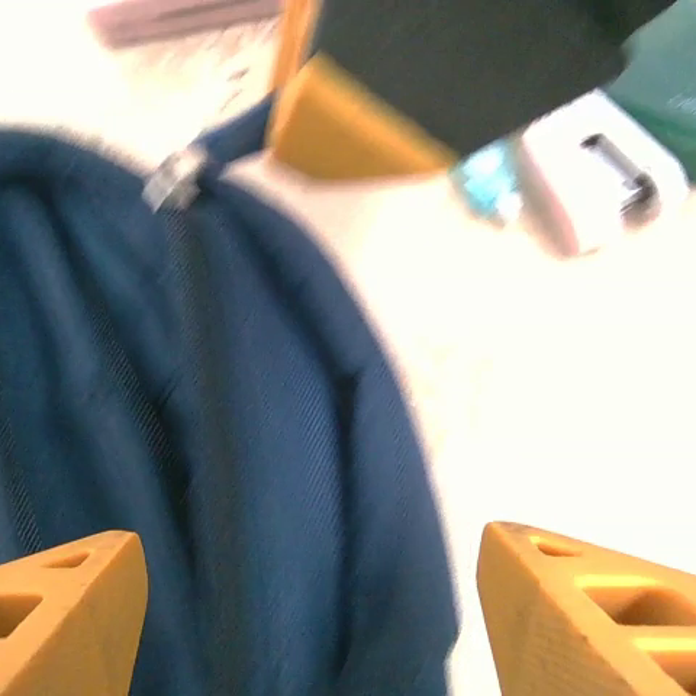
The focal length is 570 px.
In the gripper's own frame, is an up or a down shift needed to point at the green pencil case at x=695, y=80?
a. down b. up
b. up
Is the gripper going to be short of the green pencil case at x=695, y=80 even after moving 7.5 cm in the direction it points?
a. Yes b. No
a. Yes
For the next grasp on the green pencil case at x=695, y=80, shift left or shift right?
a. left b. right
b. right
